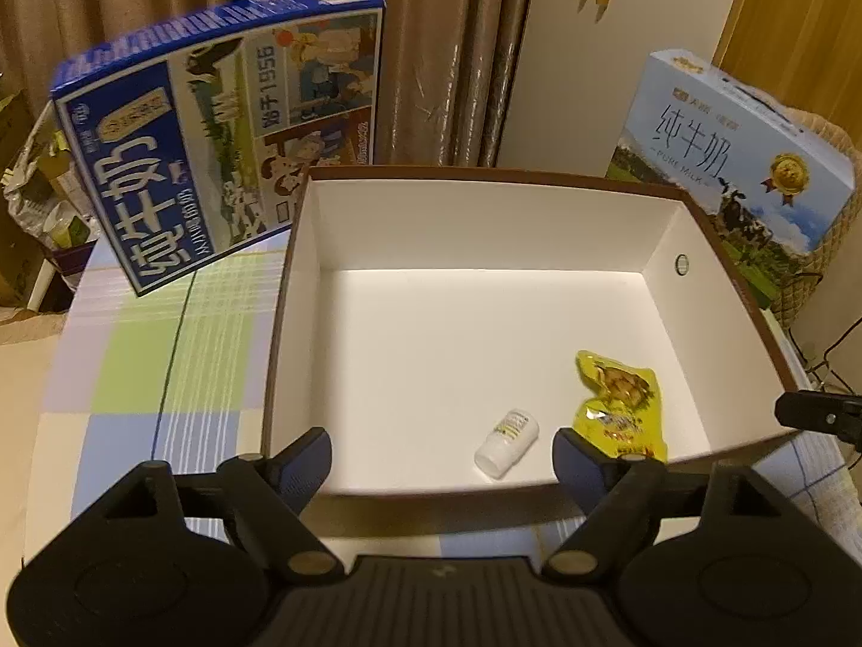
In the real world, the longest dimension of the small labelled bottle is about 0.054 meters.
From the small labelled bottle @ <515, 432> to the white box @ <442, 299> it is 0.145 meters.
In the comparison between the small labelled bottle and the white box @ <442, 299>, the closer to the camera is the small labelled bottle.
